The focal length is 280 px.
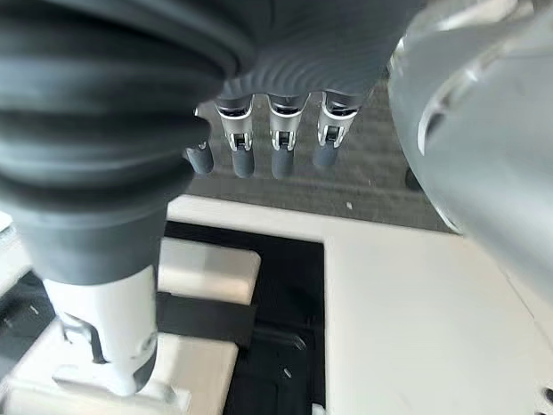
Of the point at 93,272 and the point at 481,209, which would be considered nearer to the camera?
the point at 93,272

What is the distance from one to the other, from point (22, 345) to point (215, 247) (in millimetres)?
353

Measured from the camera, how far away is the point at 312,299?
0.53m

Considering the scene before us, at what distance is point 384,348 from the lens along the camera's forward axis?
0.47 m

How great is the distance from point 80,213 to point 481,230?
0.795 ft

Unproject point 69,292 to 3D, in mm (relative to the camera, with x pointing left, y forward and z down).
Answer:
(46, 60, 19)

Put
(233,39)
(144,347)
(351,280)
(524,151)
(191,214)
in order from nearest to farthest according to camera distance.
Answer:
1. (233,39)
2. (144,347)
3. (524,151)
4. (351,280)
5. (191,214)

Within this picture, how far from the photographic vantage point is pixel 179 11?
46mm

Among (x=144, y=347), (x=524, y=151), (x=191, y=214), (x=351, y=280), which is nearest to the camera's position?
(x=144, y=347)

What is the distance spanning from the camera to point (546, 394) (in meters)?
0.43

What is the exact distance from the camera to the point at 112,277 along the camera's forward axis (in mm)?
61

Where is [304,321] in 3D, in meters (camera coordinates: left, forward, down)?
(-0.050, 0.493, 0.204)

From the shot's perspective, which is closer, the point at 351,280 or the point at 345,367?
the point at 345,367

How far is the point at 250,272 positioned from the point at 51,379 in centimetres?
34.2

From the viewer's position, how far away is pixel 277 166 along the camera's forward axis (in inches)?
7.64

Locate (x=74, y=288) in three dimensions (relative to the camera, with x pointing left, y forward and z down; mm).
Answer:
(44, 59, 18)

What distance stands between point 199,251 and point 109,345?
531mm

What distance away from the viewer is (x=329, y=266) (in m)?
0.61

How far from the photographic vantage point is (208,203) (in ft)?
2.49

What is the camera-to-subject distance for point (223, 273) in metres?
0.54

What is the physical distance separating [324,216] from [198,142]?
2.316 feet

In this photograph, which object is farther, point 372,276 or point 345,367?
point 372,276

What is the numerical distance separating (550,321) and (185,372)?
0.68 meters
